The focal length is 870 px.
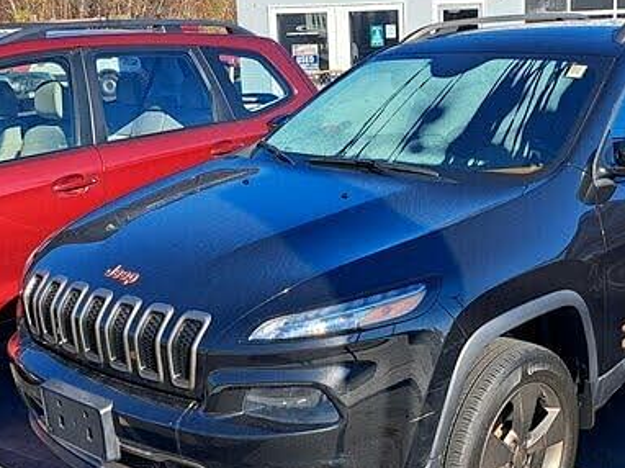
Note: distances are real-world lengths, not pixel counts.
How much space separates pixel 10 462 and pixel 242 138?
2.32 meters

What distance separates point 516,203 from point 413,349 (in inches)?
29.0

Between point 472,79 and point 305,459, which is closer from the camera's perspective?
point 305,459

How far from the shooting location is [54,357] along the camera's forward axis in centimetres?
296

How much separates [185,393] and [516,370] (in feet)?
3.36

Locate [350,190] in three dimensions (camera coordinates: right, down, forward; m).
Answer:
(0.14, -0.15, 3.13)

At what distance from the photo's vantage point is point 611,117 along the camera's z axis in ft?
10.6

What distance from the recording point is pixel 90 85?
480 cm

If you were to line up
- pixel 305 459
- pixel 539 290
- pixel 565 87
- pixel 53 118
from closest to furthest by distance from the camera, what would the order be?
pixel 305 459 < pixel 539 290 < pixel 565 87 < pixel 53 118

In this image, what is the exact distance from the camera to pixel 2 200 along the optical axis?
14.0ft

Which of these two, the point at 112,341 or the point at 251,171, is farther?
the point at 251,171

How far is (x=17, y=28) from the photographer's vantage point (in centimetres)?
513

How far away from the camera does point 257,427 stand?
93.9 inches

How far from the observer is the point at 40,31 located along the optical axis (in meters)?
4.87

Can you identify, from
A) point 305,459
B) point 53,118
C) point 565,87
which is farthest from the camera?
point 53,118

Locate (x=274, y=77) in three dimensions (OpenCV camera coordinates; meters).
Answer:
(-0.25, -1.02, 5.77)

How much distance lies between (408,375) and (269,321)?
1.37 feet

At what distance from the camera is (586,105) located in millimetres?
3247

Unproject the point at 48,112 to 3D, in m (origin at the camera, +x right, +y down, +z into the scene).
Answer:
(-1.38, -0.64, 4.70)

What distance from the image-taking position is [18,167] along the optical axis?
173 inches

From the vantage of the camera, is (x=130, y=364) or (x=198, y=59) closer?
(x=130, y=364)

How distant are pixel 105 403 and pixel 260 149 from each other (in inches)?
64.8

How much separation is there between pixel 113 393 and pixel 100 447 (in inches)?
6.9
